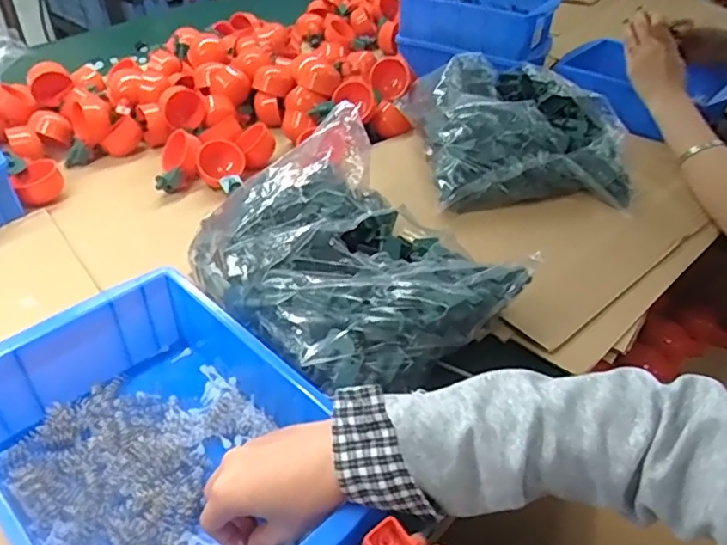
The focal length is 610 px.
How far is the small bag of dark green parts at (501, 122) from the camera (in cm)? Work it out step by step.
Opposite edges: (419, 132), (628, 132)
Real size ≈ 28.2 cm
Apparent size = 628 - 419 = 209 px
Distance = focal length * real size / apparent size = 610 * 28.2 / 209 = 82.3 cm
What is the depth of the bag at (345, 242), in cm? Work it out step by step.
Opposite edges: (258, 172), (449, 353)
Real size ≈ 24.8 cm
Apparent size = sqrt((449 - 258)^2 + (353 - 172)^2) = 263 px
Distance = focal length * real size / apparent size = 610 * 24.8 / 263 = 57.5 cm
